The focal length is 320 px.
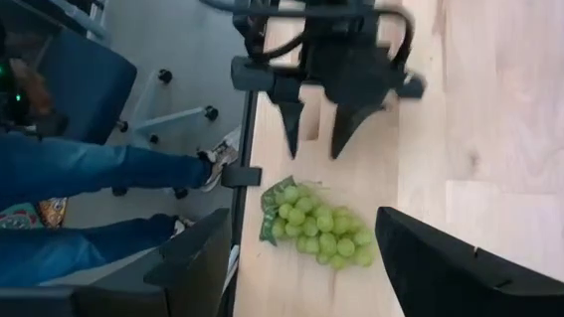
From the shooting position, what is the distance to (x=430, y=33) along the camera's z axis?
1.241 ft

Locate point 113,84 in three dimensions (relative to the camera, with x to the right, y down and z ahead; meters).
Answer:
(-0.550, -0.240, 1.032)

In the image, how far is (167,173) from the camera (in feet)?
3.683

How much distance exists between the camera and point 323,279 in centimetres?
36.2

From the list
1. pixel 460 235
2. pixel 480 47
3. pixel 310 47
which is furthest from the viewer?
pixel 480 47

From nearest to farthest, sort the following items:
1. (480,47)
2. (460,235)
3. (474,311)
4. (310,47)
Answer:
(474,311), (310,47), (460,235), (480,47)

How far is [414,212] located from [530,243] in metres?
0.102

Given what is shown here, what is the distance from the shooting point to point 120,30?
1.925 m

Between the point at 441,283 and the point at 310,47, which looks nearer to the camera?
the point at 441,283

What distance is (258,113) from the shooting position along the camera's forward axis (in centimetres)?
44.4

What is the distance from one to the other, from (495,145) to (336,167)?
6.41 inches

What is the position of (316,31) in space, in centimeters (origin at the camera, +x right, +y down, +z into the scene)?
(2.9, -10.7, 27.2)

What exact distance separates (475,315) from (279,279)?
343mm

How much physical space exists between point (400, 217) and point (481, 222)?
0.278 m

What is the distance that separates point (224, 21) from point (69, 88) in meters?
0.817

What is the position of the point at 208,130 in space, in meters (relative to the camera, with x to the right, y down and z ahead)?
(-0.342, -0.128, 1.480)

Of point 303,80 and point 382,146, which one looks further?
point 382,146

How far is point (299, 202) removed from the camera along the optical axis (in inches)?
13.76

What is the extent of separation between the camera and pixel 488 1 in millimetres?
361

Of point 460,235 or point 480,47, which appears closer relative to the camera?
point 460,235

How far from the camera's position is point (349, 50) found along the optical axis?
0.256 m

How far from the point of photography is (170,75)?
1652 millimetres

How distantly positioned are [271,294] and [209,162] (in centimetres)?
103.4
